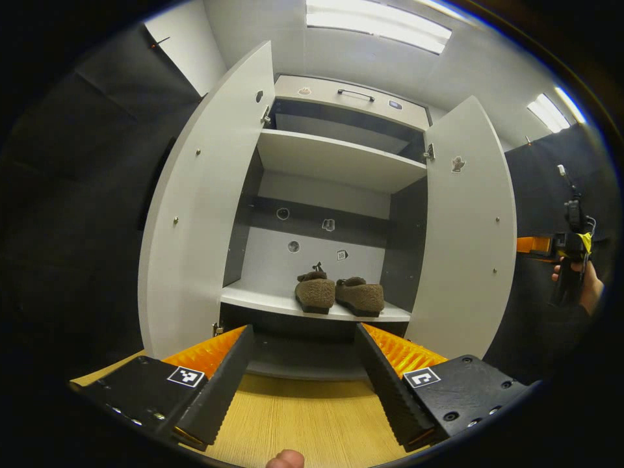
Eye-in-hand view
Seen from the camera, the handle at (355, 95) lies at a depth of 51.4 cm.
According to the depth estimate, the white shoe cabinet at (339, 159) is 57.2 cm from the camera.
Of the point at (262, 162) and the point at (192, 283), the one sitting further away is the point at (262, 162).
